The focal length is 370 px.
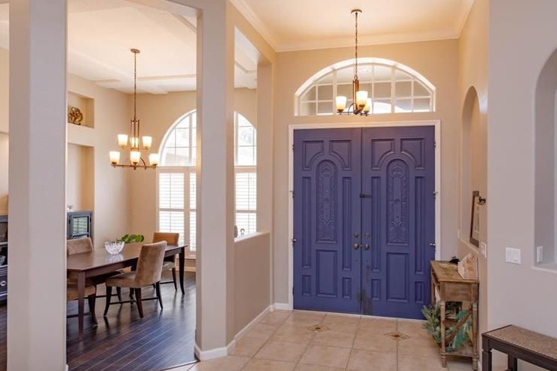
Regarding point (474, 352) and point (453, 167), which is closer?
point (474, 352)

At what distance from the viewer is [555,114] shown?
8.24ft

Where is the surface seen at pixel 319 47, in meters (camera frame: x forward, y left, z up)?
(4.80, -0.56, 1.77)

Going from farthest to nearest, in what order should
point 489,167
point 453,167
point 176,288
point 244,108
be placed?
point 244,108 > point 176,288 > point 453,167 > point 489,167

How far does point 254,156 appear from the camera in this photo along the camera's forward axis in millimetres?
7283

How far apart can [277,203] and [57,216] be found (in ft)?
8.40

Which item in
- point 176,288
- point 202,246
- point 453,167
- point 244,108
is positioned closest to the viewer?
point 202,246

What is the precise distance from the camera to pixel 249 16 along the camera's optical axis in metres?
4.13

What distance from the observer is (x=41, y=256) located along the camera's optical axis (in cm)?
286

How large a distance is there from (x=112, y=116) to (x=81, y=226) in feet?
7.59

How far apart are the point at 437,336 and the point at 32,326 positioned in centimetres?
341

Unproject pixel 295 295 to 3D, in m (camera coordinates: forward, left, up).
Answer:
(4.82, -0.25, -1.47)

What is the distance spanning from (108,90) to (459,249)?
6.94 meters

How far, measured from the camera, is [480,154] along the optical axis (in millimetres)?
3145

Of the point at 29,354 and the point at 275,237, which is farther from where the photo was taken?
the point at 275,237

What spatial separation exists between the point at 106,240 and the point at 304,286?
4458 millimetres

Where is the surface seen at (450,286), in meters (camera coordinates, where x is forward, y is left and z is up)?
(3.17, -1.57, -0.92)

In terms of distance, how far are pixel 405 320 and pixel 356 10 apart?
11.9 ft

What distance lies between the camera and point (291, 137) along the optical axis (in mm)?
4875

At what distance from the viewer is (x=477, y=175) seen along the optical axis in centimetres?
349

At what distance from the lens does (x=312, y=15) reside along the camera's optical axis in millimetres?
4107

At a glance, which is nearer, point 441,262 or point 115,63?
point 441,262

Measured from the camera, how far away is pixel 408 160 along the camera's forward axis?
4413mm
